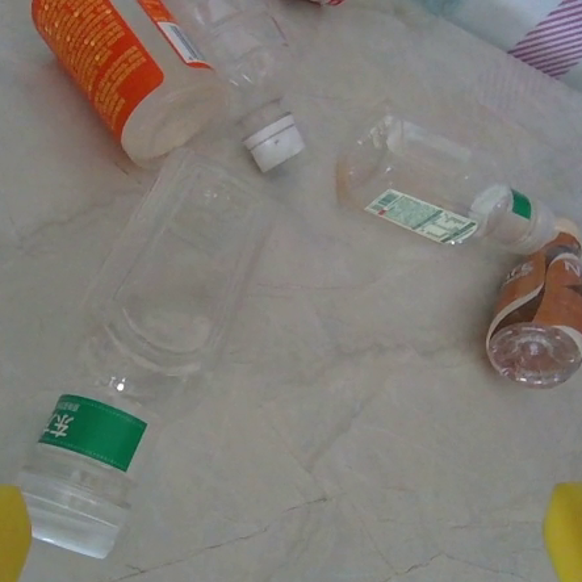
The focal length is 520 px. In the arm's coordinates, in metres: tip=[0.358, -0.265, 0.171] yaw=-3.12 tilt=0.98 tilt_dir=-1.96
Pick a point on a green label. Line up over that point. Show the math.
Green label: at (93, 432)
Where the gripper would land: (123, 528)
Error right in the image ≈ -0.016 m
Error up in the image ≈ 0.030 m
Image right, in the arm's axes = (cos(yaw), sin(yaw)) = (cos(-3.12), sin(-3.12)) = (-1.000, -0.022)
Image up, in the arm's axes = (-sin(yaw), cos(yaw)) = (0.022, -1.000)
Move = error right · image right + error up · image up = -0.016 · (-1.000, -0.022) + 0.030 · (0.022, -1.000) = (0.017, -0.030) m
Goal = tip + move = (0.358, -0.265) + (0.017, -0.030) = (0.375, -0.295) m
Distance to move = √(0.017² + (-0.030)²) = 0.034 m
Lined up already (within 0.02 m)? 0.034 ≥ 0.02, so no
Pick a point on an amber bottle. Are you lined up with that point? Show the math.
Amber bottle: at (537, 322)
Where the gripper would land: (123, 528)
Error right in the image ≈ 0.227 m
Error up in the image ≈ 0.116 m
Image right, in the arm's axes = (cos(yaw), sin(yaw)) = (cos(-3.12), sin(-3.12)) = (-1.000, -0.022)
Image up, in the arm's axes = (-sin(yaw), cos(yaw)) = (0.022, -1.000)
Move = error right · image right + error up · image up = 0.227 · (-1.000, -0.022) + 0.116 · (0.022, -1.000) = (-0.224, -0.121) m
Goal = tip + move = (0.358, -0.265) + (-0.224, -0.121) = (0.134, -0.386) m
Distance to move = √((-0.224)² + (-0.121)²) = 0.255 m
Lined up (within 0.02 m)? 0.255 ≥ 0.02, so no
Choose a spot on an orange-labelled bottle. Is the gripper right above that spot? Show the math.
Orange-labelled bottle: at (118, 59)
Where the gripper would land: (123, 528)
Error right in the image ≈ -0.031 m
Error up in the image ≈ 0.188 m
Image right, in the arm's axes = (cos(yaw), sin(yaw)) = (cos(-3.12), sin(-3.12)) = (-1.000, -0.022)
Image up, in the arm's axes = (-sin(yaw), cos(yaw)) = (0.022, -1.000)
Move = error right · image right + error up · image up = -0.031 · (-1.000, -0.022) + 0.188 · (0.022, -1.000) = (0.035, -0.187) m
Goal = tip + move = (0.358, -0.265) + (0.035, -0.187) = (0.393, -0.452) m
Distance to move = √(0.035² + (-0.187)²) = 0.190 m
Lined up (within 0.02 m)? 0.190 ≥ 0.02, so no
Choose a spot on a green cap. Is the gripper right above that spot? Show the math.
Green cap: at (520, 205)
Where the gripper would land: (123, 528)
Error right in the image ≈ 0.242 m
Error up in the image ≈ 0.208 m
Image right, in the arm's axes = (cos(yaw), sin(yaw)) = (cos(-3.12), sin(-3.12)) = (-1.000, -0.022)
Image up, in the arm's axes = (-sin(yaw), cos(yaw)) = (0.022, -1.000)
Move = error right · image right + error up · image up = 0.242 · (-1.000, -0.022) + 0.208 · (0.022, -1.000) = (-0.237, -0.213) m
Goal = tip + move = (0.358, -0.265) + (-0.237, -0.213) = (0.121, -0.478) m
Distance to move = √((-0.237)² + (-0.213)²) = 0.319 m
Lined up (within 0.02 m)? 0.319 ≥ 0.02, so no
